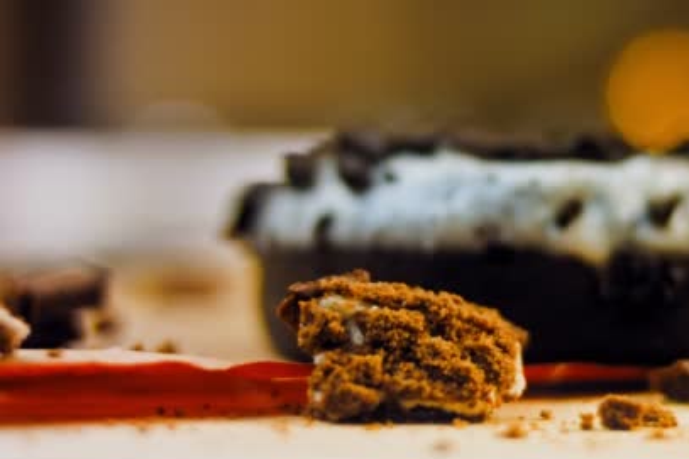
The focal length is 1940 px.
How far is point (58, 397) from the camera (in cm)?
22.3
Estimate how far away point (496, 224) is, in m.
0.255
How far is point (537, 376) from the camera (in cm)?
24.8
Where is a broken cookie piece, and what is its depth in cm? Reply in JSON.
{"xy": [402, 351], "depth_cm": 22.3}
